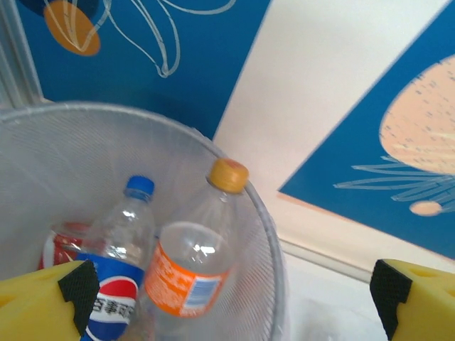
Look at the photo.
Should someone who says the blue-capped bottle at (x=117, y=249) appears left of the gripper in the wrist camera view be corrected?
=> No
I want a half-size crop that excludes the blue-capped bottle at (x=117, y=249). Which half do I discard, left or right?
=> Left
